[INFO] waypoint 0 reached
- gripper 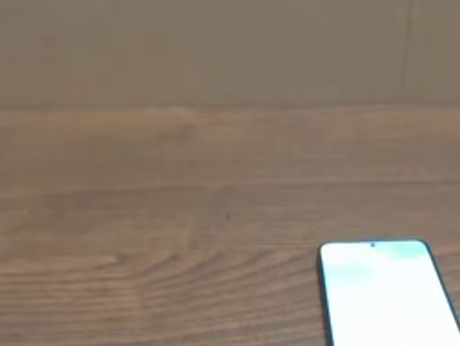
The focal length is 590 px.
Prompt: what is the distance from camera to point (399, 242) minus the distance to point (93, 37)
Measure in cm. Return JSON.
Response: {"result_cm": -19.7}

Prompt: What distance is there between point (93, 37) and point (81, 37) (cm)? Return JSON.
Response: {"result_cm": 1.2}

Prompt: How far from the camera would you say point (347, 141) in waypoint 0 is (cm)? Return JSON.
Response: {"result_cm": 53.9}

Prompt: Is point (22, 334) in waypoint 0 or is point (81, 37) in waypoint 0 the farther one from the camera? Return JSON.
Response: {"result": "point (81, 37) in waypoint 0"}

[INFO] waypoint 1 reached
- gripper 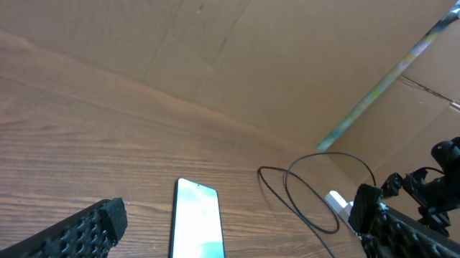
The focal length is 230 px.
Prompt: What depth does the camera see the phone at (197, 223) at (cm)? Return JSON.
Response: {"result_cm": 32.5}

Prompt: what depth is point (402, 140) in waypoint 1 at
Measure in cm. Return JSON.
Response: {"result_cm": 89.7}

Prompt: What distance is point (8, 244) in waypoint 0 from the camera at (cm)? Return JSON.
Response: {"result_cm": 43.0}

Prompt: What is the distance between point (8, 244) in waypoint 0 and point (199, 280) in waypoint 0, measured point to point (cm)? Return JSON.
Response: {"result_cm": 14.3}

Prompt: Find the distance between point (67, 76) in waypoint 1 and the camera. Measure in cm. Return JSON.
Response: {"result_cm": 43.9}

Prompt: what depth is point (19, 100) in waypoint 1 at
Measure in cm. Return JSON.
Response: {"result_cm": 32.8}

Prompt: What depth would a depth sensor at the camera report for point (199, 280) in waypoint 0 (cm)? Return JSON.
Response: {"result_cm": 38.2}

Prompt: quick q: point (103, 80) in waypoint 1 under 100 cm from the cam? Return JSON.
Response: {"result": true}

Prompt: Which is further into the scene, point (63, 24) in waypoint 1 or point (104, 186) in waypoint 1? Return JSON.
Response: {"result": "point (63, 24) in waypoint 1"}

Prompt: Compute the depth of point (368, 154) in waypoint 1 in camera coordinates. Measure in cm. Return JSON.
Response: {"result_cm": 98.4}

